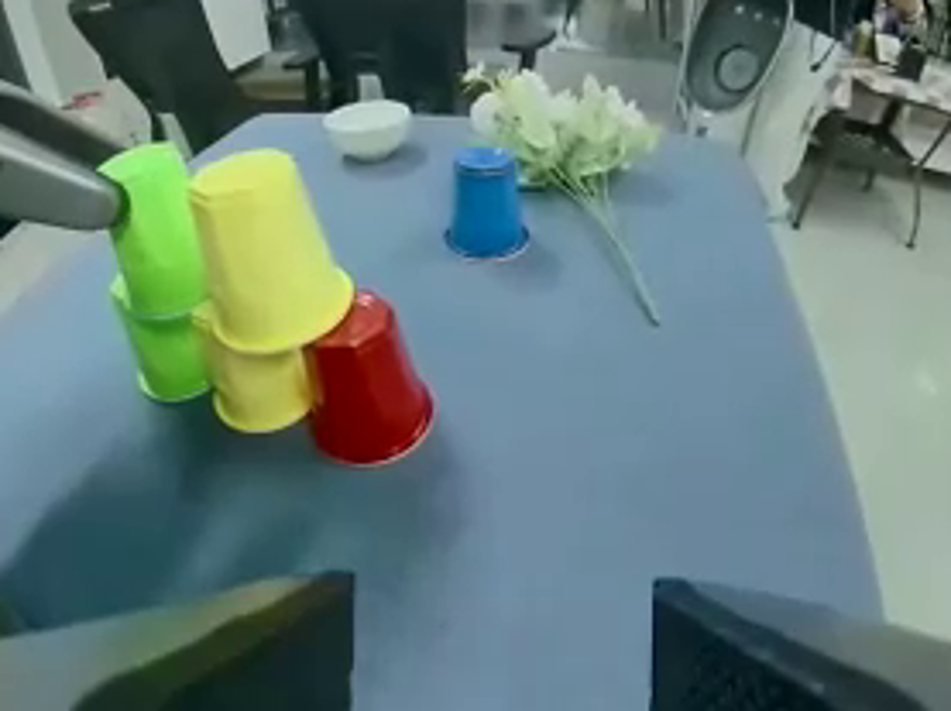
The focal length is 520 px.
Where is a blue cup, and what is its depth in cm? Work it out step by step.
Location: (489, 211)
Edge pixels: (487, 149), (487, 259)
Apparent size = 259 - 149 = 110 px
True size ≈ 8.9 cm
Distance = focal length * true size / apparent size = 520 * 8.9 / 110 = 42.1 cm
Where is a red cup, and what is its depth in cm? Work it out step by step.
Location: (375, 407)
Edge pixels: (313, 404), (411, 361)
Apparent size = sqrt((411 - 313)^2 + (404 - 361)^2) = 107 px
True size ≈ 5.7 cm
Distance = focal length * true size / apparent size = 520 * 5.7 / 107 = 27.7 cm
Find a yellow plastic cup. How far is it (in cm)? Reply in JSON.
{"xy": [283, 290], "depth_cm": 22.8}
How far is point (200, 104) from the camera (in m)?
1.238
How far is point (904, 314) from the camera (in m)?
1.556
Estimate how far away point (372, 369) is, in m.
0.257
